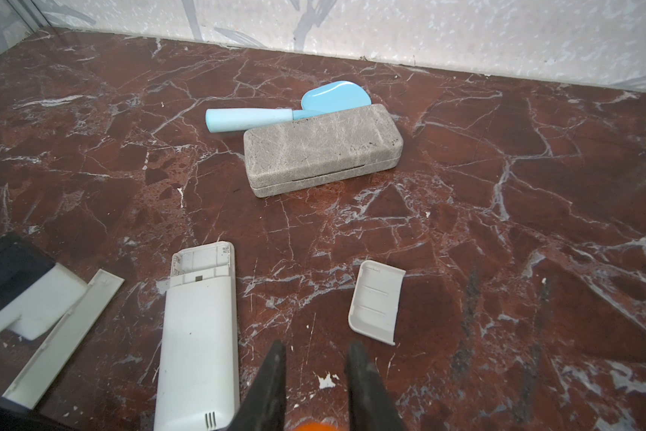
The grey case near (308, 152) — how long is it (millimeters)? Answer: Around 159 millimeters
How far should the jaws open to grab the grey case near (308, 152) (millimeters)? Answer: Around 70 millimeters
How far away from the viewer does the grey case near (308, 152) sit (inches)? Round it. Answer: Around 10 inches
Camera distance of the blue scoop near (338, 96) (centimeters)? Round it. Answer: Around 33 centimeters
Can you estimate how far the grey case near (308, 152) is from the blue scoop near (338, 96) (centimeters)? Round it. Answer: Around 12 centimeters
